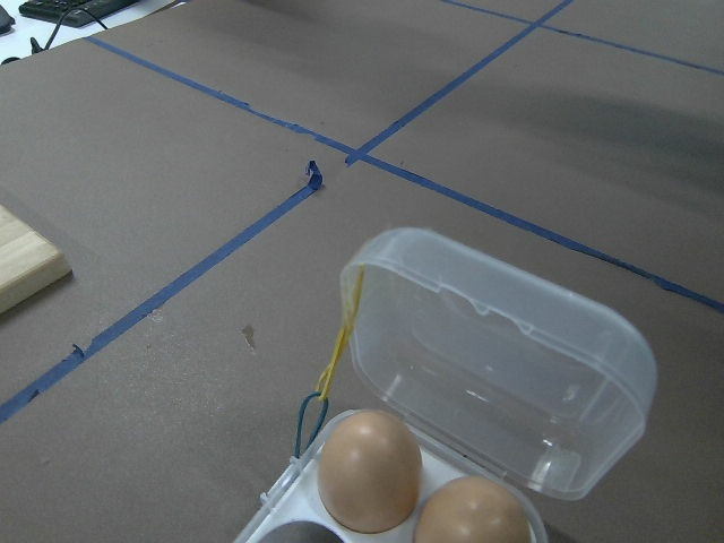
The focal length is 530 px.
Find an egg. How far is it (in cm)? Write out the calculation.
Location: (370, 463)
Edges: (318, 471), (421, 471)
Apparent span = 421 - 318 = 103 px
Actual span ≈ 4.1 cm
Depth = focal length · actual span / apparent span = 530 · 4.1 / 103 = 21.1 cm
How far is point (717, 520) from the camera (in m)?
0.244
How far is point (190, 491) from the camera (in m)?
0.246
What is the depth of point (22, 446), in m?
0.259
